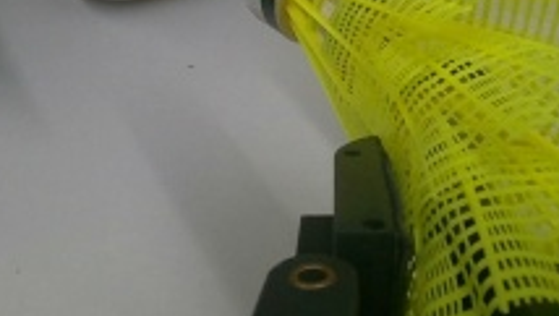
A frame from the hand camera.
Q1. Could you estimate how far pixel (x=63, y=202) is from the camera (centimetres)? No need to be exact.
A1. around 19cm

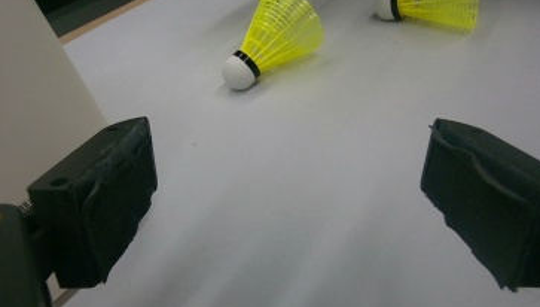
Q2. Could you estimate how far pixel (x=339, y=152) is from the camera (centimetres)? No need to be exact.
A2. around 19cm

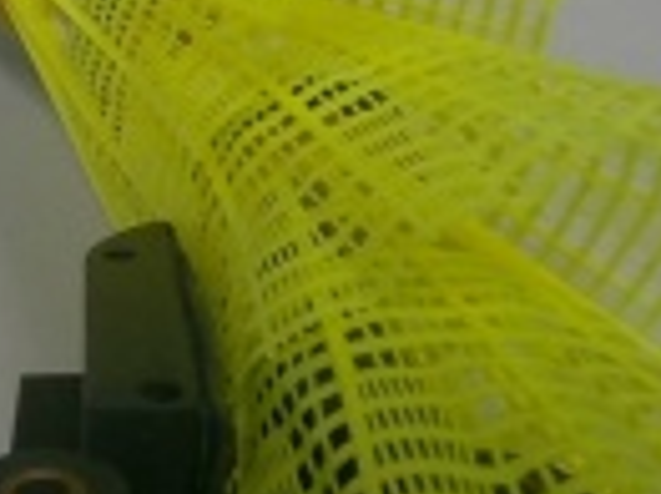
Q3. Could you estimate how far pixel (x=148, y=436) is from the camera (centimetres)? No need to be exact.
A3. around 7cm

